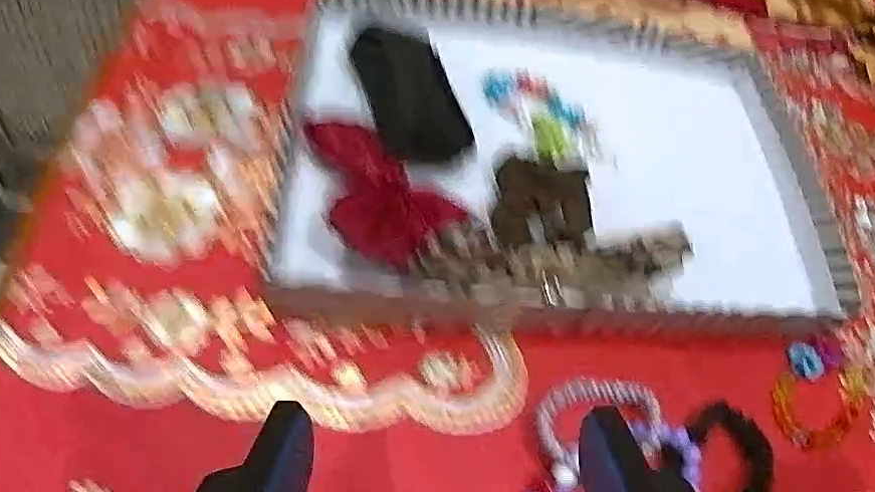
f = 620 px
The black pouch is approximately 1.9 inches in width.
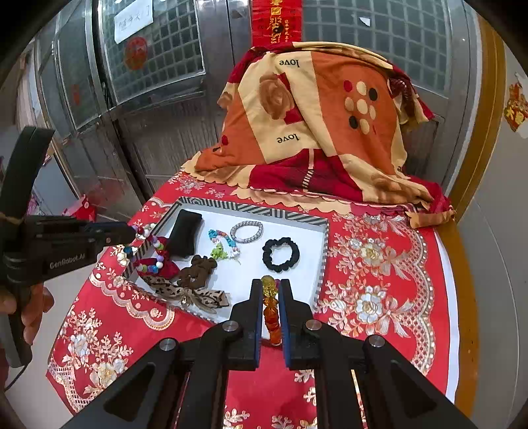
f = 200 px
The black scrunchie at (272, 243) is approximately 2.5 inches in width.
